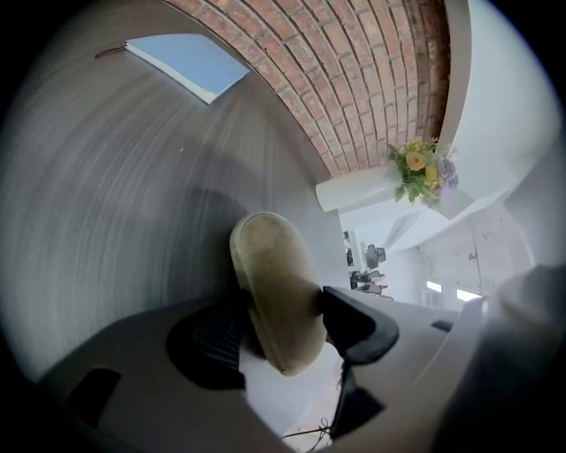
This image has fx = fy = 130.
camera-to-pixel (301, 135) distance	17 inches
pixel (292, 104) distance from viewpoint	15 inches
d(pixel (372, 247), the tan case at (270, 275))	128 inches
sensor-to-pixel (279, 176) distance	9 inches
